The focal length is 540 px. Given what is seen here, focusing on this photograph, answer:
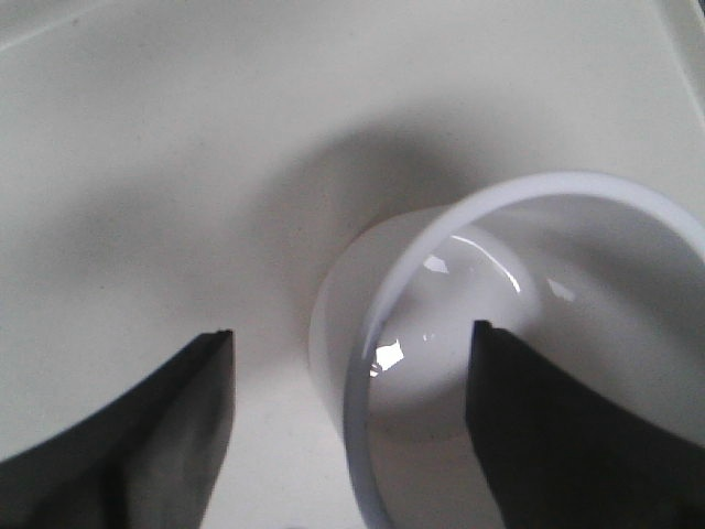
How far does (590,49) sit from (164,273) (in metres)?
0.174

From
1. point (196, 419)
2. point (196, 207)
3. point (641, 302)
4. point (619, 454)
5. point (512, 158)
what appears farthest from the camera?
point (512, 158)

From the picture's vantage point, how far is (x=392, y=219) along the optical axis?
0.189 m

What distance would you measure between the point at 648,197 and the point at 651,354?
0.172 ft

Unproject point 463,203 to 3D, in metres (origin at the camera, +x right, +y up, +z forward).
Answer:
(0.022, 0.007, 0.110)

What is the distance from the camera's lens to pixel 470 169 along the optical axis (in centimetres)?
19.6

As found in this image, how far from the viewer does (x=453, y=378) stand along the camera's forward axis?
19.6cm

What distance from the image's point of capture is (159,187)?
17.4 centimetres

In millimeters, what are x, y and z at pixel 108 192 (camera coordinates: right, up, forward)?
(-77, 15, 171)

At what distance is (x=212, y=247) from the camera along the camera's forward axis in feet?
0.582

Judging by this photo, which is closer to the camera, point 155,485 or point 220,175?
point 155,485

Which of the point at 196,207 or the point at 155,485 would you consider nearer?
the point at 155,485

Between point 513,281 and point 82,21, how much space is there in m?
0.168

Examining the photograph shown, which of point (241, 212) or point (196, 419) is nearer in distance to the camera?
point (196, 419)

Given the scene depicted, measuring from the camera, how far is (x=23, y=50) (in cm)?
16.5

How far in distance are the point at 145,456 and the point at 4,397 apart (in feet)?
0.391

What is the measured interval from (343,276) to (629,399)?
0.093m

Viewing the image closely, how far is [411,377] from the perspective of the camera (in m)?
0.193

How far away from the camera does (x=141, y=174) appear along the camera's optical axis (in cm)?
17.3

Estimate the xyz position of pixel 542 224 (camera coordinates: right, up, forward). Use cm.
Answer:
(5.8, 0.5, 16.7)

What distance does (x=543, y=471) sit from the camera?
8.7cm

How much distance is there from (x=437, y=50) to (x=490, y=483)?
14.3cm

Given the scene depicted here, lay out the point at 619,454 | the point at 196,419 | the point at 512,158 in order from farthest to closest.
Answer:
1. the point at 512,158
2. the point at 196,419
3. the point at 619,454
